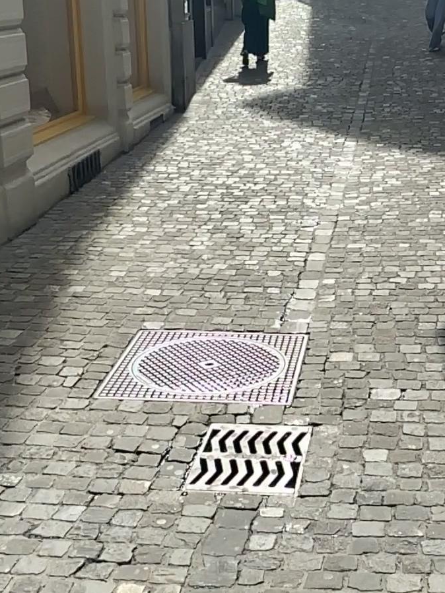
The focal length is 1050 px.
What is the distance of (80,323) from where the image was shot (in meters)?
4.90

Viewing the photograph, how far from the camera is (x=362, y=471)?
11.6 ft

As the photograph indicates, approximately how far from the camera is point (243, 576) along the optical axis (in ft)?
9.68

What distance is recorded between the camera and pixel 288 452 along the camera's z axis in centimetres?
374

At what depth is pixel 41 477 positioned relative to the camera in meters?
3.61

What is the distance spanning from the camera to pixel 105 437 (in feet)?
12.8

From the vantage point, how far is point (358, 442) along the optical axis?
378cm
